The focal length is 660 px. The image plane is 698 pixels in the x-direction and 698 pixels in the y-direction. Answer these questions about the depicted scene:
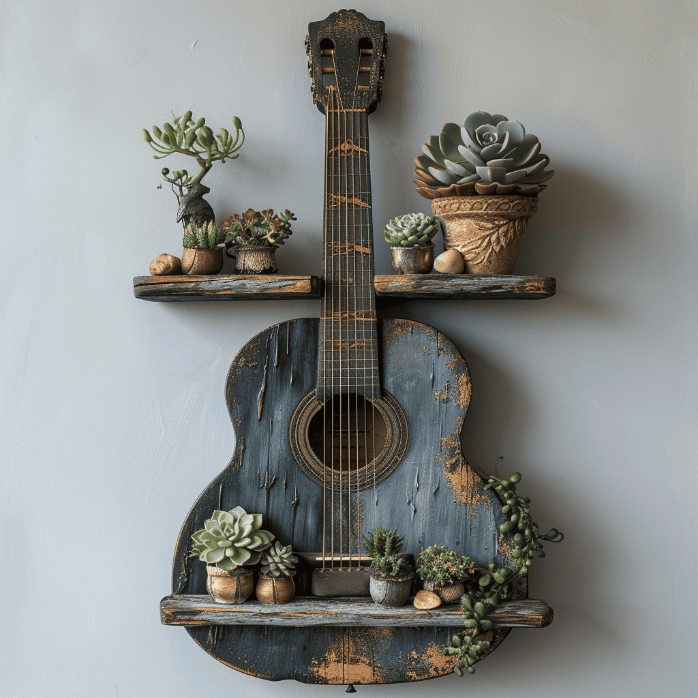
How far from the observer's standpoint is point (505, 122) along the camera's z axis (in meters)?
1.13

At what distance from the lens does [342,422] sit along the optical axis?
1.29 metres

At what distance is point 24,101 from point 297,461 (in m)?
0.90

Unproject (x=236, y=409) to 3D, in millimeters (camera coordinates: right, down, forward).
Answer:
(-206, 110, 1214)

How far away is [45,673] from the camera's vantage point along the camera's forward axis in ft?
4.27

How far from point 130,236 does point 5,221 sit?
0.84 feet

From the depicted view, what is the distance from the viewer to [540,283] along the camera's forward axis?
45.0 inches

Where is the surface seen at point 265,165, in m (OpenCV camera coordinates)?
(-0.16, -0.36, 1.31)

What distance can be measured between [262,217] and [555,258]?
0.57 m

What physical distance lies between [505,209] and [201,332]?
2.03ft

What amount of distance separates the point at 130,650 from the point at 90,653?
0.08 metres

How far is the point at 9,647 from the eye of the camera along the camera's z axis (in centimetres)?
130

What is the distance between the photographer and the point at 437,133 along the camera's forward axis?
1.29m

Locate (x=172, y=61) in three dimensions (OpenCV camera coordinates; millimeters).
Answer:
(-348, -568, 1313)

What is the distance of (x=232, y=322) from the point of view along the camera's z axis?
4.28 ft

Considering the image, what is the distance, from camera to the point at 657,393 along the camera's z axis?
1.29 metres

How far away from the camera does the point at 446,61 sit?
1.30m

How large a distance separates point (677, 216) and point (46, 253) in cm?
125
